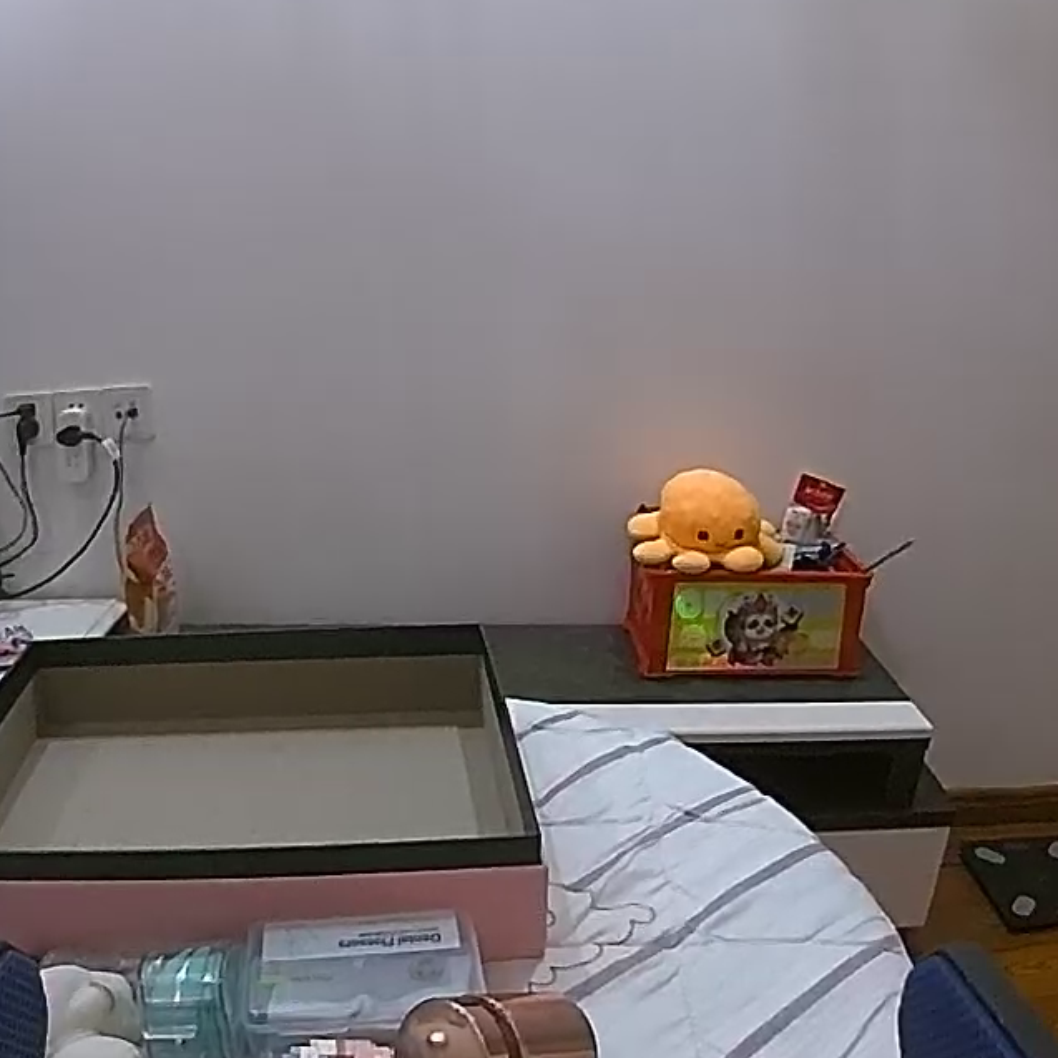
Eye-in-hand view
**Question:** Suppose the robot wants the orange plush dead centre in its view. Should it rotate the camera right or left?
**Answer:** Right

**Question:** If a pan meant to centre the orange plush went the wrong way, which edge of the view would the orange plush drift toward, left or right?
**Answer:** Right

